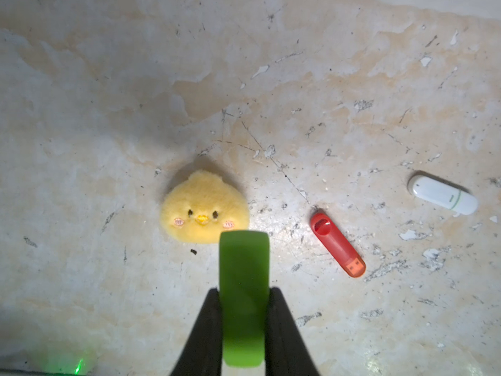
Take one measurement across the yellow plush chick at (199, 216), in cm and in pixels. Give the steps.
Physical size ≈ 5.4 cm
Edge pixels: (173, 237), (235, 188)
Size in the image = √((235 − 173)² + (237 − 188)²) = 79 px
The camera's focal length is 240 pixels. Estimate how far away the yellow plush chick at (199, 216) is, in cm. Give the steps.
Distance from the camera = focal length × physical size / size in the image = 240 × 5.4 / 79 = 16.4 cm
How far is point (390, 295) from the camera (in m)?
0.213
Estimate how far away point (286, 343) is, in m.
0.066
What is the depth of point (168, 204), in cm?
16.4
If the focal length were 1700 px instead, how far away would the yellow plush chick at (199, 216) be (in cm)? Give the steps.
Distance from the camera = focal length × physical size / size in the image = 1700 × 5.4 / 79 = 116.2 cm
